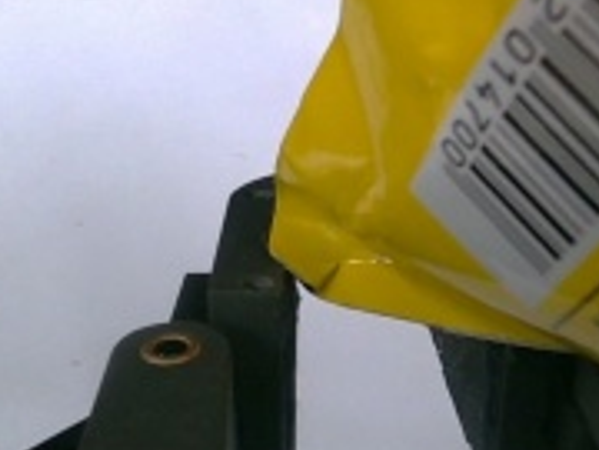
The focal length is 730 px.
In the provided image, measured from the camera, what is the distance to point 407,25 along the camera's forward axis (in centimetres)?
6.2

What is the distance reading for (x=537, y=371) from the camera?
3.05 inches

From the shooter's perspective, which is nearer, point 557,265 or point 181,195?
point 557,265

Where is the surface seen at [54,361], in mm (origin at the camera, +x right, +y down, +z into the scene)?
(-81, 45, 243)

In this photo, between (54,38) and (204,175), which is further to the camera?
(54,38)

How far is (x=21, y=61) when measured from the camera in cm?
34.6

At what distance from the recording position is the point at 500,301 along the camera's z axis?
0.218ft

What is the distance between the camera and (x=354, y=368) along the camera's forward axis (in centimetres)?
23.1

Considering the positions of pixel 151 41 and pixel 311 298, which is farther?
pixel 151 41

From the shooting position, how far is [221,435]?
0.207ft

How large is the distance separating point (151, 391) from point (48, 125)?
0.895 ft

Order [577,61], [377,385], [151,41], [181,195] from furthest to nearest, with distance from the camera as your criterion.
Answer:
[151,41]
[181,195]
[377,385]
[577,61]

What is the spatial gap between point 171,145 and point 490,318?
9.63 inches

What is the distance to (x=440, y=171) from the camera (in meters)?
0.064

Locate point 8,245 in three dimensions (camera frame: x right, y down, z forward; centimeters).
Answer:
(-11.1, 0.7, 27.6)

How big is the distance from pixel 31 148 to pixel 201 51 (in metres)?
0.089

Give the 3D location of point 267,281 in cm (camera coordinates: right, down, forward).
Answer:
(-0.4, 0.6, 8.3)

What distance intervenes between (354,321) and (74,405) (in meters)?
0.094

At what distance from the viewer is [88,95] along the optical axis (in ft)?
1.073

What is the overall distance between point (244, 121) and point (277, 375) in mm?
233

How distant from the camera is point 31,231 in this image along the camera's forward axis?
280mm

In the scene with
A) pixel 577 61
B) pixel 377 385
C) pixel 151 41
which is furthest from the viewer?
pixel 151 41

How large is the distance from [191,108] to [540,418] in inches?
10.11
